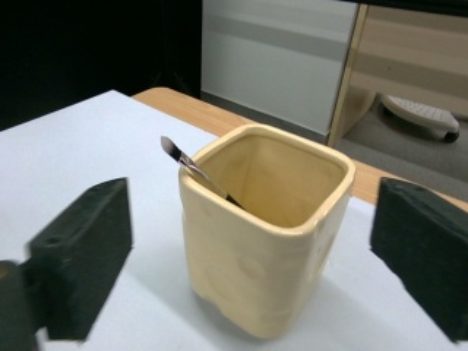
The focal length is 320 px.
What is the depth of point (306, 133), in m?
1.489
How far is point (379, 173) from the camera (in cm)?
38.8
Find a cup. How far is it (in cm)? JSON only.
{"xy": [266, 234], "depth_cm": 14.3}
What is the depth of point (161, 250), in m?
0.265
